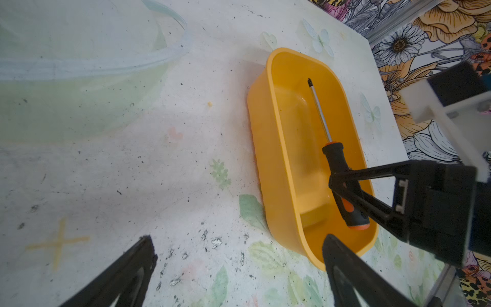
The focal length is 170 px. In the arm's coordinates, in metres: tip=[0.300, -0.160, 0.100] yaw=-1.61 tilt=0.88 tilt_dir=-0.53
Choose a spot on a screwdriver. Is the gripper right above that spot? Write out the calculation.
Screwdriver: pixel (357, 221)
Where the gripper would land: (194, 226)
Error right in the image ≈ 0.163 m
Error up in the image ≈ 0.002 m
Image right, in the arm's axes = (cos(yaw), sin(yaw)) = (cos(-1.61), sin(-1.61)) = (-0.039, -0.999)
Image up, in the arm's axes = (-sin(yaw), cos(yaw)) = (0.999, -0.039)
Move = error right * image right + error up * image up = 0.163 * (-0.039, -0.999) + 0.002 * (0.999, -0.039) = (-0.004, -0.163) m
Target = tip + move = (0.300, -0.160) + (-0.004, -0.163) = (0.296, -0.323) m
Distance to move = sqrt((-0.004)^2 + (-0.163)^2) = 0.163 m
Lined up (within 0.02 m)? 0.163 >= 0.02, so no
